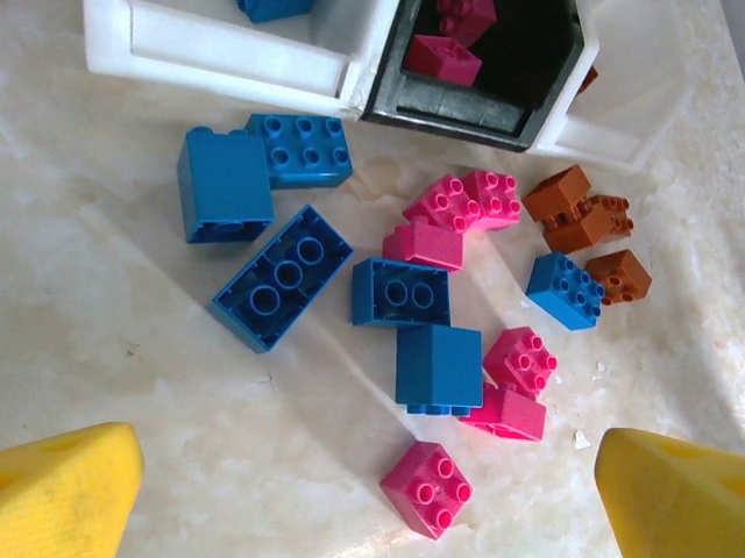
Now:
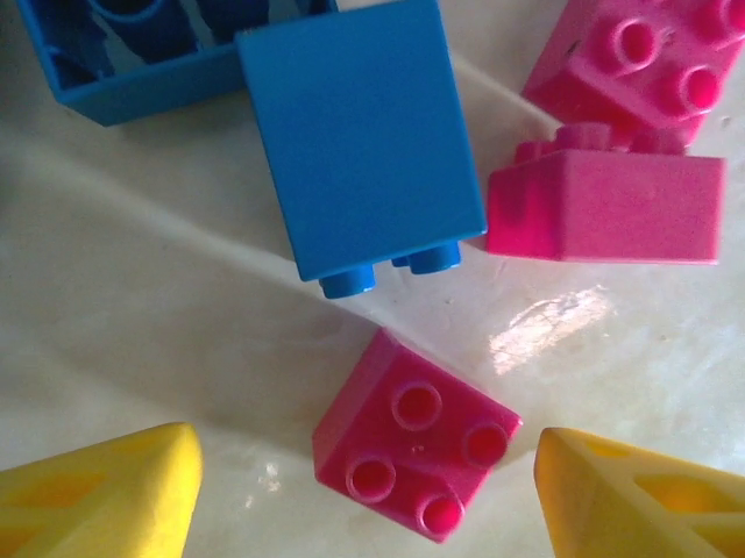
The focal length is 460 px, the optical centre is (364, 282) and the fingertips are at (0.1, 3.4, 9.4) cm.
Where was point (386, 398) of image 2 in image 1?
[435, 462]
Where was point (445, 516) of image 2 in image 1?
[446, 520]
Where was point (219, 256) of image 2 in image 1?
[367, 388]
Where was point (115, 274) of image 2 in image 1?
[328, 382]
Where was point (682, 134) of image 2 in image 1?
[534, 395]
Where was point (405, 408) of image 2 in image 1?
[442, 468]
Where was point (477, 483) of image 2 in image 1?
[458, 509]
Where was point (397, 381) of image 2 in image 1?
[440, 456]
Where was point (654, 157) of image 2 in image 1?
[528, 399]
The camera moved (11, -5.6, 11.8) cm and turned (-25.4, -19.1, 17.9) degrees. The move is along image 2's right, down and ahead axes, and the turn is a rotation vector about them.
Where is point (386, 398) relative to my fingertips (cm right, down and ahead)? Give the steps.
In image 1: (435, 462)
Lens distortion: small
Without the rotation = (435, 462) rotated by (25.4, 19.1, -17.9) degrees = (622, 202)
Disparity in x = 622 - 386 = 236 px
Pixels from centre = 622 - 364 = 258 px
Depth = (focal length * move right - pixels from centre * move ahead) / disparity = (460 * 11 - 258 * 11.8) / 236 = (5060 - 3044.4) / 236 = 2015.6 / 236 = 8.5 cm
Right of the camera = (x - centre x) * depth / focal length = (386 - 364) * 8.5 / 460 = 0.4 cm
Down from the camera = (y - centre y) * depth / focal length = (398 - 282) * 8.5 / 460 = 2.1 cm
Offset = (right, down, depth) - fingertips = (0.4, 2.1, 8.5) - (0.1, 3.4, 9.4) = (0.3, -1.3, -0.9) cm
Would closing now pinch that exact spot? maybe
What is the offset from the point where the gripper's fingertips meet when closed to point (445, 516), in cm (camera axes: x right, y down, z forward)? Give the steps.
In image 1: (446, 520)
Lens distortion: small
Without the rotation = (446, 520) rotated by (25.4, 19.1, -17.9) degrees = (644, 254)
Disparity in y = 254 - 516 = -262 px
Pixels from centre = 254 - 282 = -28 px
Depth = (focal length * move down - pixels from centre * move ahead) / disparity = (460 * (-5.6) - (-28) * 11.8) / (-262) = (-2576 - (-330.4)) / (-262) = -2245.6 / (-262) = 8.6 cm
Right of the camera = (x - centre x) * depth / focal length = (445 - 364) * 8.6 / 460 = 1.5 cm
Down from the camera = (y - centre y) * depth / focal length = (516 - 282) * 8.6 / 460 = 4.4 cm
Offset = (right, down, depth) - fingertips = (1.5, 4.4, 8.6) - (0.1, 3.4, 9.4) = (1.4, 1.0, -0.8) cm
Would closing now pinch that exact spot? yes
